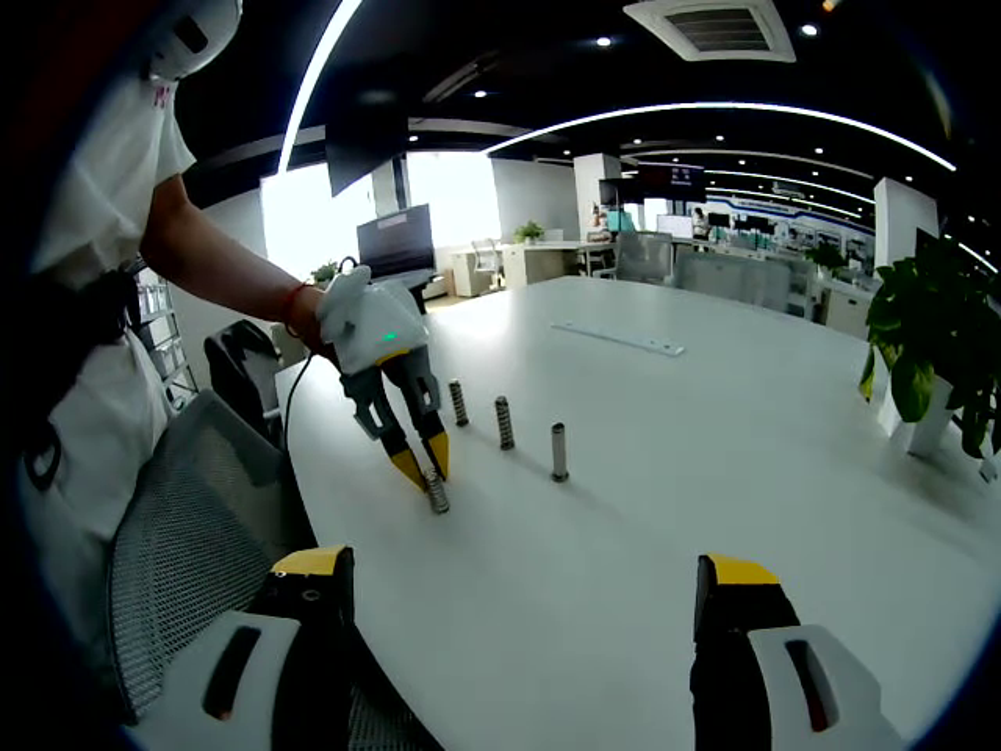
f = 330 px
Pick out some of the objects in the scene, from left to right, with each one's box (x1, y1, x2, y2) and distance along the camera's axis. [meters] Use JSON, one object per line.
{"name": "green potted plant", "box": [311, 261, 338, 289], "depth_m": 2.690}
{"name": "black computer monitor", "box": [357, 205, 435, 278], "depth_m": 0.984}
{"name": "metal cylinder", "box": [424, 469, 450, 515], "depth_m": 0.281}
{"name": "metal cylinder", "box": [449, 380, 469, 427], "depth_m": 0.380}
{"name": "gray mesh chair", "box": [471, 239, 504, 291], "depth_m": 4.356}
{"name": "metal cylinder", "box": [494, 396, 515, 451], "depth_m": 0.327}
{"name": "white desk", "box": [500, 241, 615, 289], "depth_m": 3.816}
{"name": "green potted plant", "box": [515, 221, 544, 244], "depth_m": 4.275}
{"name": "metal cylinder", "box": [551, 422, 569, 482], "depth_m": 0.300}
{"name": "gray mesh chair", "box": [615, 232, 673, 285], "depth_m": 2.340}
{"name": "gray mesh chair", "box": [673, 252, 791, 313], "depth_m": 0.821}

